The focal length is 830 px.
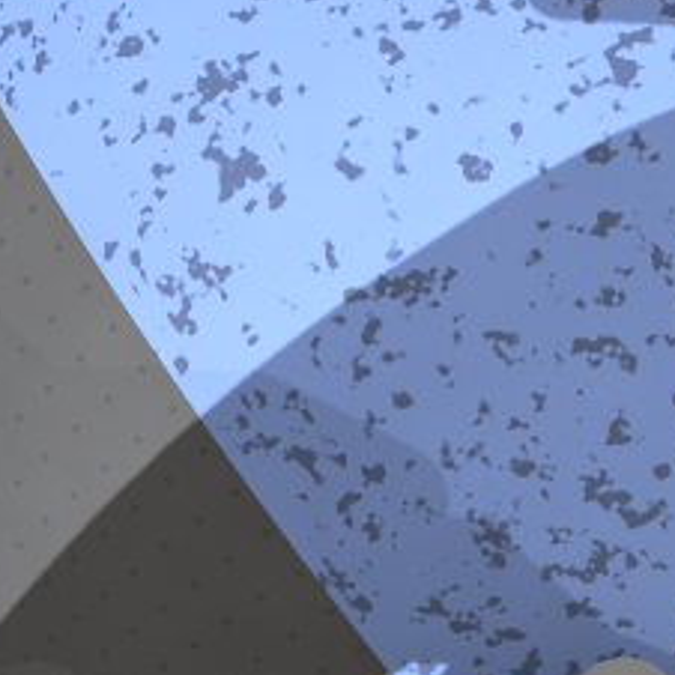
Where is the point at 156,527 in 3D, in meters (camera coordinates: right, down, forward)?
(-0.036, 0.036, 0.158)

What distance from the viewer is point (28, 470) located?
163 millimetres

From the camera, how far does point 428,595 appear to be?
0.15 metres

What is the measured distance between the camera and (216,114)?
0.14 metres

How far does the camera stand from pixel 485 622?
5.75 inches

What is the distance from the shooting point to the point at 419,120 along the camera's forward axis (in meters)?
0.14

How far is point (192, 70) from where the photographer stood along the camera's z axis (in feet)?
0.48

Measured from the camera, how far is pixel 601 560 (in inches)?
5.53

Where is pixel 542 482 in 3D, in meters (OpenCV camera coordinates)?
(0.036, 0.025, 0.141)

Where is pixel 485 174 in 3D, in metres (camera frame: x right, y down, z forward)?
(0.024, -0.028, 0.137)

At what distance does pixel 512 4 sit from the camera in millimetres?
133

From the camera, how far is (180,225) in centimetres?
14.9
